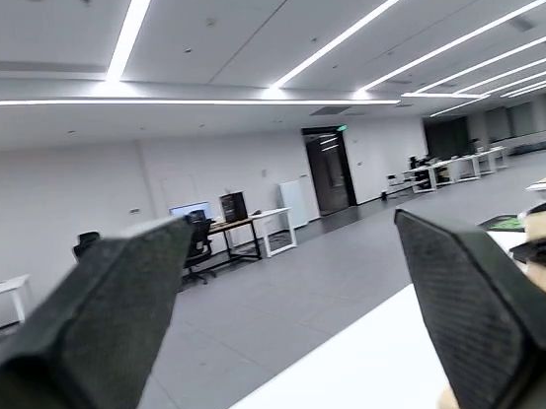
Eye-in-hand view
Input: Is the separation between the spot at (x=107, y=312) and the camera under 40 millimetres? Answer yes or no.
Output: No.
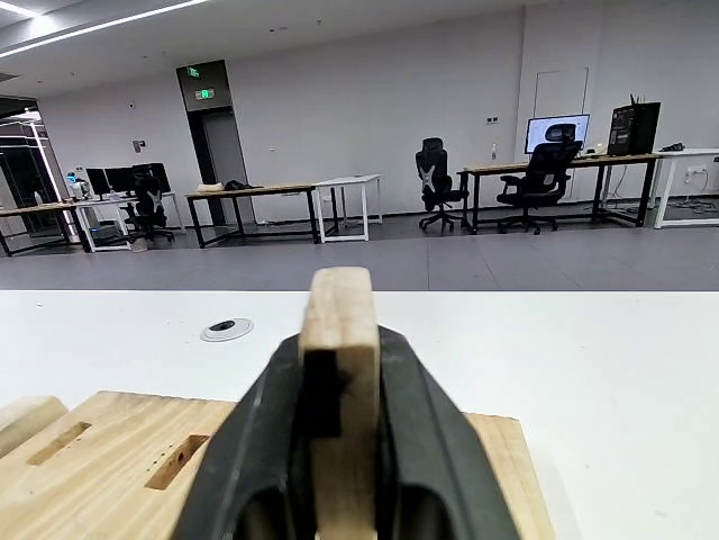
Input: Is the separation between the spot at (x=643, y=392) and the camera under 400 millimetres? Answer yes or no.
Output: Yes.
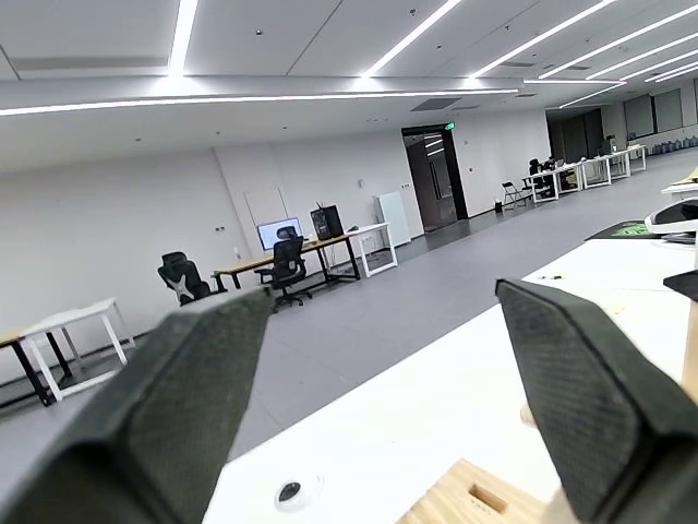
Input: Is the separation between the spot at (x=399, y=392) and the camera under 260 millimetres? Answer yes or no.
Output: No.
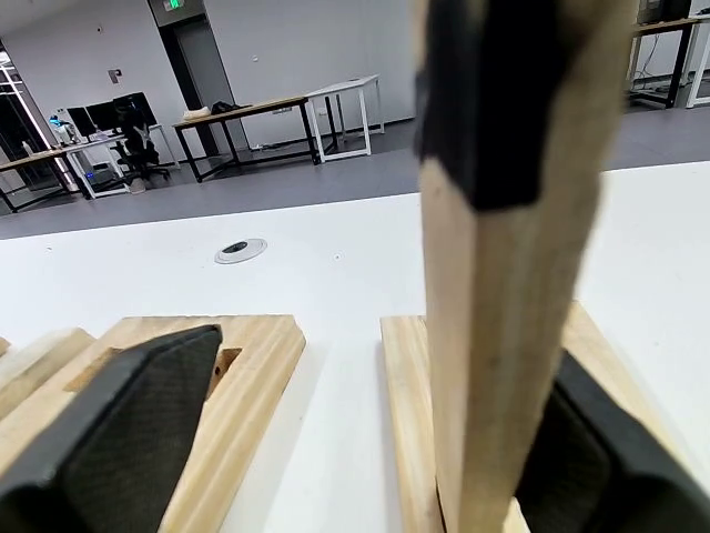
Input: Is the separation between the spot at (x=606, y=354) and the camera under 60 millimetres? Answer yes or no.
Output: No.
